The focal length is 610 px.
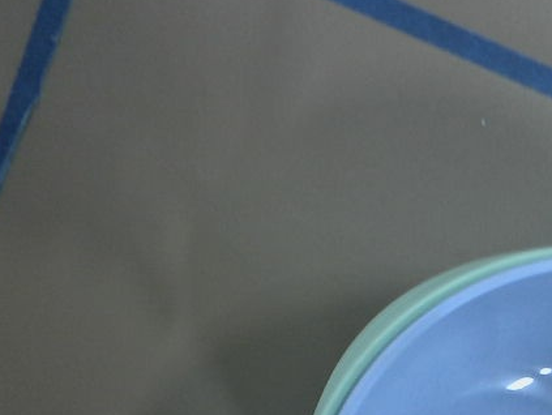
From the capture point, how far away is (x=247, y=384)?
0.221 metres

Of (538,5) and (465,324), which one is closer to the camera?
(465,324)

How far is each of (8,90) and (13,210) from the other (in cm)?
4.1

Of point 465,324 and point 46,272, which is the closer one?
point 465,324

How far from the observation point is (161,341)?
0.713 feet

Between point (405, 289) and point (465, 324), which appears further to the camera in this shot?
point (405, 289)

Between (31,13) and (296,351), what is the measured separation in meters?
0.149

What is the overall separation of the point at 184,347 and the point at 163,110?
8.5 centimetres

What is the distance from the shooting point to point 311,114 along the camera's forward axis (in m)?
0.216

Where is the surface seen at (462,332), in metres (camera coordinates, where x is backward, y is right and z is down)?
(-0.194, 0.060, 0.040)

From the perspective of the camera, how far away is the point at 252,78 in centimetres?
21.4

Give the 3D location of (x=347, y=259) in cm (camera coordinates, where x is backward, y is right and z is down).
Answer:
(-22.1, 2.6, 1.9)

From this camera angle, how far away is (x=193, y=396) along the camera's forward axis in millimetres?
220

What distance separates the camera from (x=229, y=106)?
0.214 m

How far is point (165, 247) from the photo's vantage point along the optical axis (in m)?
0.216

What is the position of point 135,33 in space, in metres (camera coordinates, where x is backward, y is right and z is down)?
(-0.211, -0.048, -0.059)

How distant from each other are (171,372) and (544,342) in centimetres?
13.0

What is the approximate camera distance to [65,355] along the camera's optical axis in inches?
8.49

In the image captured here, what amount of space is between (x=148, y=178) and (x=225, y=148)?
0.095 feet

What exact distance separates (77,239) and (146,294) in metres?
0.031

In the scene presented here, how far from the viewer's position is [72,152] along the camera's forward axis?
8.35 inches
